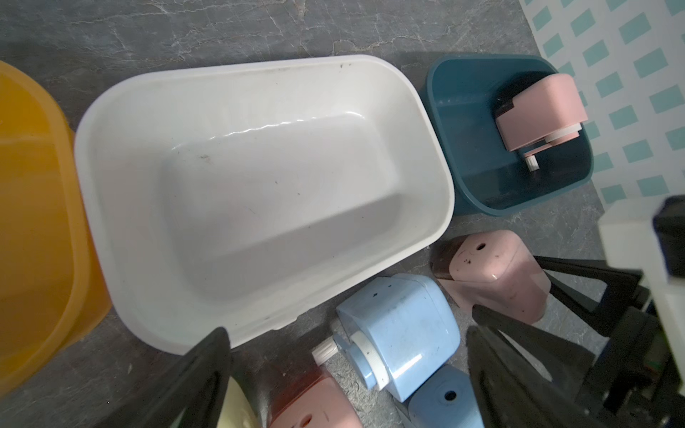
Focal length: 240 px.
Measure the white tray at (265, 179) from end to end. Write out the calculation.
True span ≈ 24.3 cm
Edges: (93, 236), (437, 141)
Span in the image = √((437 − 93)² + (236 − 141)²) = 357 px
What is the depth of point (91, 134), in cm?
13.2
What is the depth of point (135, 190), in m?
0.162
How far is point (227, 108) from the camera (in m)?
0.190
